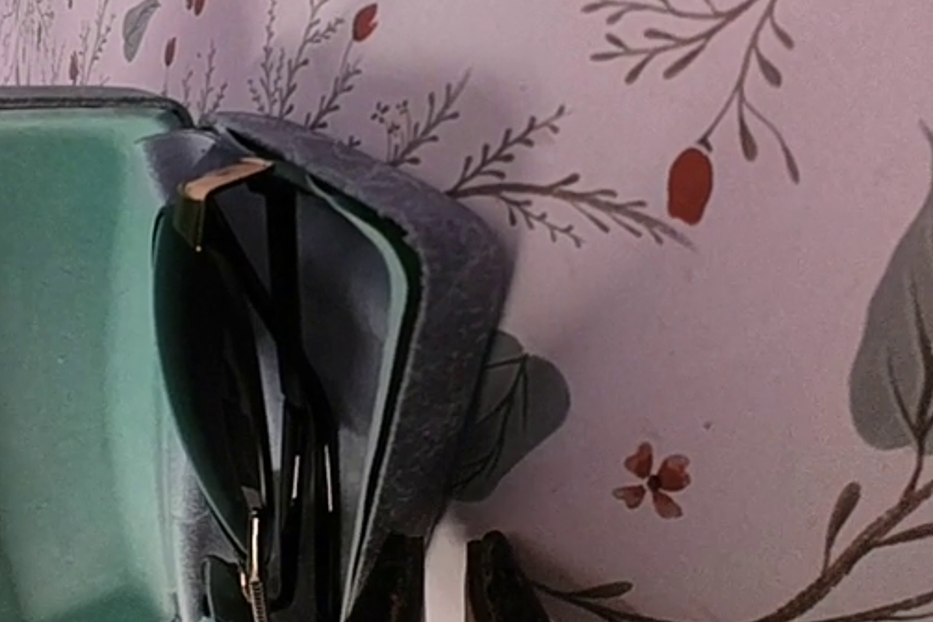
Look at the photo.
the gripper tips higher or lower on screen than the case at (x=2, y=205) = lower
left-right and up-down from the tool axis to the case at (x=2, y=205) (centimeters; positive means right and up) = [-7.2, 5.5]
